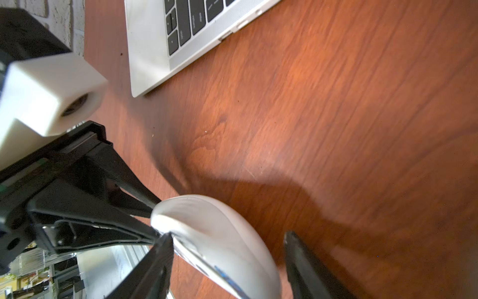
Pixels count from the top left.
What translation, sideways and vertical only, points the jaws at the white oval mouse at <218, 242>? -> 0.8 centimeters left, 0.6 centimeters up
What's the along-axis gap between the gripper tips and the thin silver laptop at <175, 29>? -> 12.4 centimeters
How far left or right of the fingertips is the thin silver laptop at <175, 29>? -> 5.5 centimeters left
wrist camera: gripper needs up or down to point at the thin silver laptop at <175, 29>? -> up
